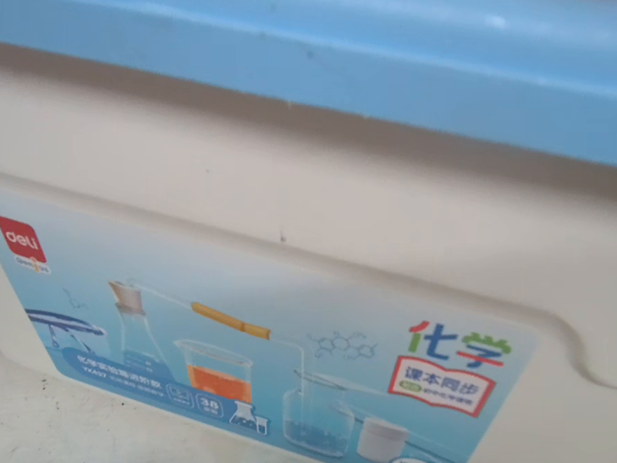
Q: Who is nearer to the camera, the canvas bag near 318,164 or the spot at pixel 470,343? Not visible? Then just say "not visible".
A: not visible
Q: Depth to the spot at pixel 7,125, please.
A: The depth of the spot at pixel 7,125 is 0.125 m.
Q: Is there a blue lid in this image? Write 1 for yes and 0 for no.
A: 1
